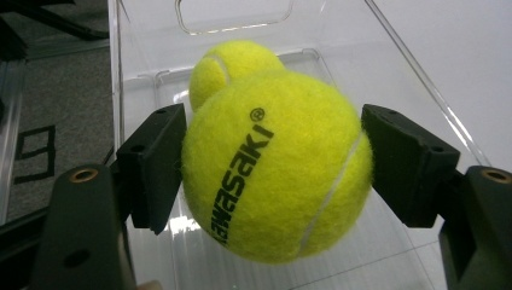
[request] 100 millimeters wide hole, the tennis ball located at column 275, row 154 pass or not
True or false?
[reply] true
